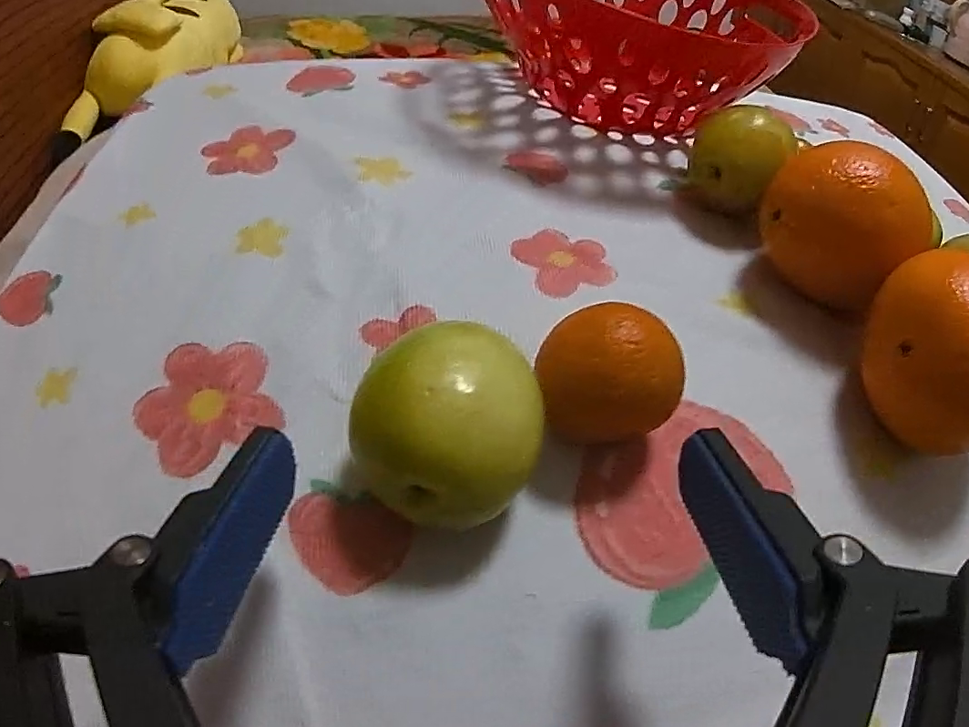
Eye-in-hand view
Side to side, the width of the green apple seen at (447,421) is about 4.7 centimeters.
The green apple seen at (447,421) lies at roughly 12.1 centimeters from the camera.
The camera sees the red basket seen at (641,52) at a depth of 26.3 centimeters.
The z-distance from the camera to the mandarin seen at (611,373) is 14.5 centimeters.
